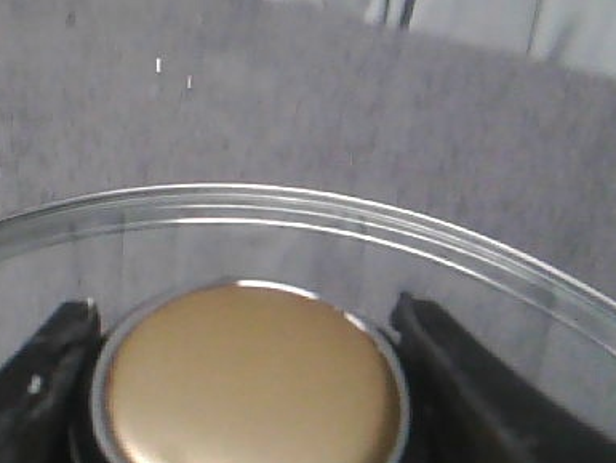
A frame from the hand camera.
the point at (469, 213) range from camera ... 16 in
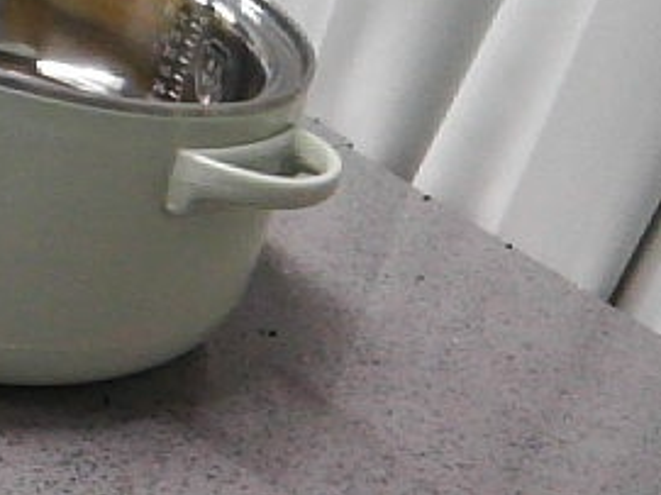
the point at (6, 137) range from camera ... 15 in
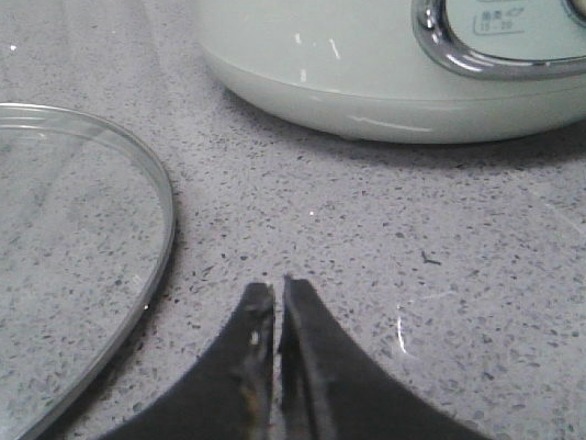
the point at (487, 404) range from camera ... 6 in
